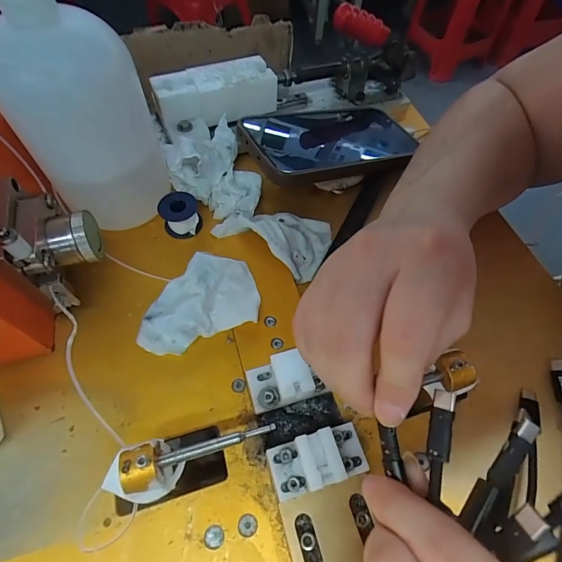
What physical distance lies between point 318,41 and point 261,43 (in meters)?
1.547

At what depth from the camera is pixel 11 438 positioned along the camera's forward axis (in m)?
0.206

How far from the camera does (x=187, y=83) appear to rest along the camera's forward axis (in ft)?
0.977

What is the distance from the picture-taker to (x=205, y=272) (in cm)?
23.6

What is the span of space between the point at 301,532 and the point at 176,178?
257mm

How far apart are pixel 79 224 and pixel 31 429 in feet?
0.410

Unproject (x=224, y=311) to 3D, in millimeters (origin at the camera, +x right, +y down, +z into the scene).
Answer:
(-37, 20, 235)

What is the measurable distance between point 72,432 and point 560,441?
0.290 meters

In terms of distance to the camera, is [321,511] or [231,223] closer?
[321,511]

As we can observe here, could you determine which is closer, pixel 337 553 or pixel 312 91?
pixel 337 553

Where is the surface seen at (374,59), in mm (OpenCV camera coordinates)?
(94, -224, 357)

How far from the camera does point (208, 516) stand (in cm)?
18.9

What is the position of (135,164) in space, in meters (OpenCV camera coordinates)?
(-0.097, -0.078, 0.238)

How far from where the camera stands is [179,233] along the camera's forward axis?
28.3 centimetres

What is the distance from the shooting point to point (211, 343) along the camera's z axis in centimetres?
23.9

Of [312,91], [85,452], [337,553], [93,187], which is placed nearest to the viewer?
[337,553]

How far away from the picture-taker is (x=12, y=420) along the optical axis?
0.210 m

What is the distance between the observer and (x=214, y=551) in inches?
7.15

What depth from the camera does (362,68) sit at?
351mm

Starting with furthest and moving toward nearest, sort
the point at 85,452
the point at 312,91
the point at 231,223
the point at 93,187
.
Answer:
the point at 312,91 → the point at 231,223 → the point at 93,187 → the point at 85,452

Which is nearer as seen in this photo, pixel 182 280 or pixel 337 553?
pixel 337 553

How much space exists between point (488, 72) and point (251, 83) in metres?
1.932

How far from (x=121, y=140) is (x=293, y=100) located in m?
0.192
